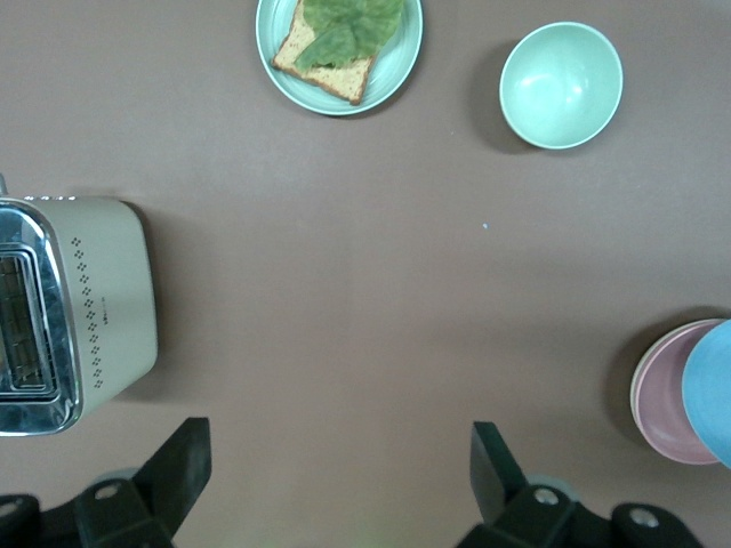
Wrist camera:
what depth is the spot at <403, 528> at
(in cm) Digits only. 65.6
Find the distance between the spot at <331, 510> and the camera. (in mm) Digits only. 658
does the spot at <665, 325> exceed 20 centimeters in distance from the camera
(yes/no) Yes.
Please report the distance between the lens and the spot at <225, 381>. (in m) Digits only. 0.632
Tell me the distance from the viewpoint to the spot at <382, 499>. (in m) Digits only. 0.650
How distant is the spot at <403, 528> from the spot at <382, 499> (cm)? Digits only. 5.7
